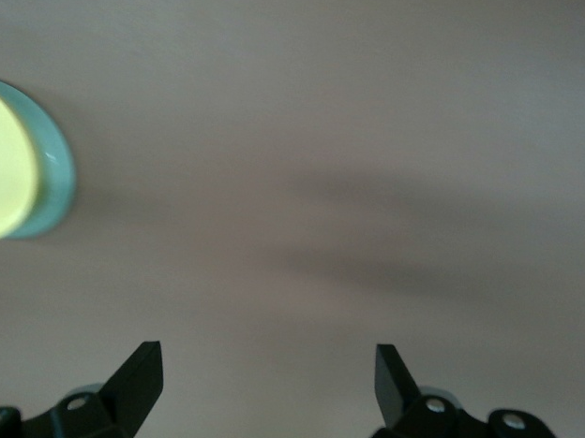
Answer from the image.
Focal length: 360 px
The point at (x=301, y=355) is at a depth of 485 mm.
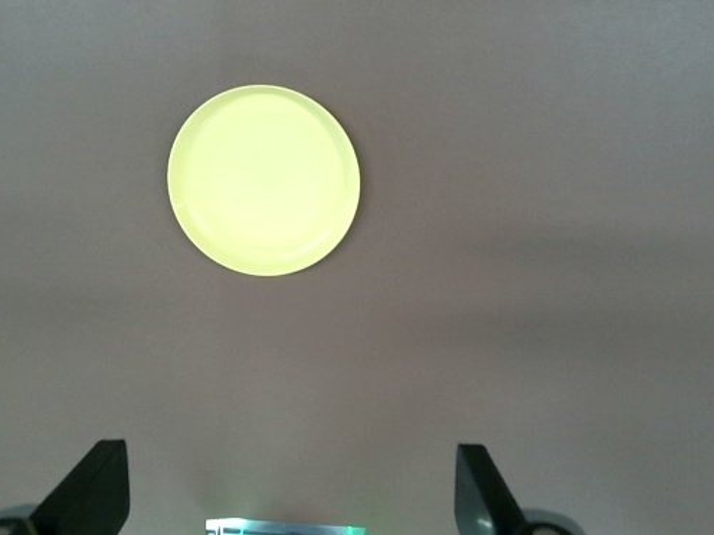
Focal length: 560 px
The point at (x=442, y=284) is at a depth of 586 mm.
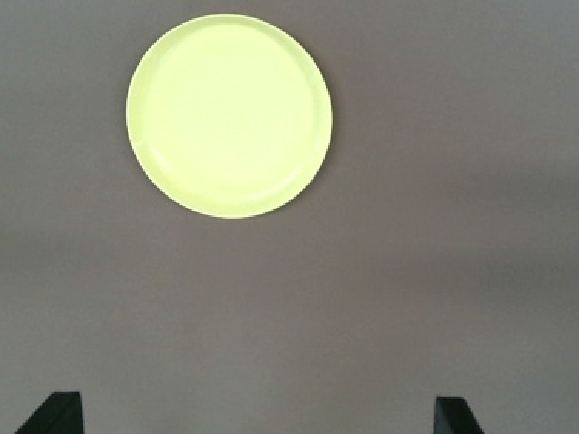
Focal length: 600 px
The point at (x=83, y=382) is at a depth of 652 mm.
